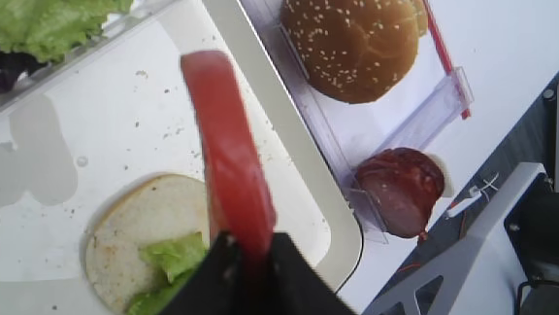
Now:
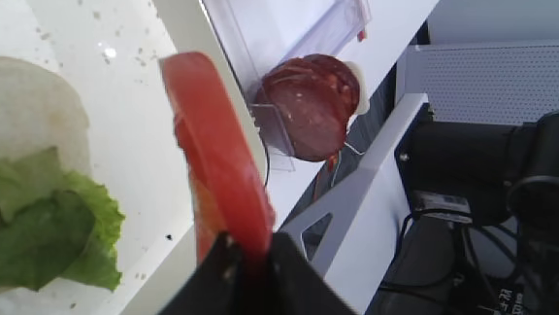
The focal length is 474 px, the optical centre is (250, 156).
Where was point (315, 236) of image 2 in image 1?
[430, 295]
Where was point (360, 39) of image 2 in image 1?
[464, 117]
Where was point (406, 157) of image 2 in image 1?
[516, 227]
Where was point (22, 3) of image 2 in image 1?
[183, 136]
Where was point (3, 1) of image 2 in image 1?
[172, 137]
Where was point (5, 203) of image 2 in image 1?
[170, 271]
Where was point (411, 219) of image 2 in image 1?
[529, 286]
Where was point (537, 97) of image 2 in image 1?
out of view
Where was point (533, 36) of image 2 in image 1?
out of view
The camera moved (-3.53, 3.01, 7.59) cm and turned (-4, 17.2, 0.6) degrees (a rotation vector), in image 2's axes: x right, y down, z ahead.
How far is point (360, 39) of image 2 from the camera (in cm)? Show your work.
In image 1: (464, 117)
Lens distortion: small
Corrected for the turn = (464, 117) rotated by (4, -17.2, -0.6) degrees = (309, 86)
Parallax in x = 309 − 360 = -51 px
Pixels from centre = 309 − 250 = 59 px
Depth = (focal length × move right − pixels from centre × move ahead) ÷ parallax = (474 × (-3.53) − 59 × 7.59) ÷ (-51) = (-1673.22 − 447.81) ÷ (-51) = -2121.03 ÷ (-51) = 41.6 cm
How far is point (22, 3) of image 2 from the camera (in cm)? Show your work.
In image 1: (183, 136)
Lens distortion: small
Corrected for the turn = (183, 136) rotated by (4, -17.2, -0.6) degrees = (25, 101)
Parallax in y = 101 − 3 = 98 px
Pixels from centre = 101 − 156 = -55 px
Depth = (focal length × move down − pixels from centre × move ahead) ÷ parallax = (474 × 3.01 − (-55) × 7.59) ÷ 98 = (1426.74 − (-417.45)) ÷ 98 = 1844.19 ÷ 98 = 18.8 cm
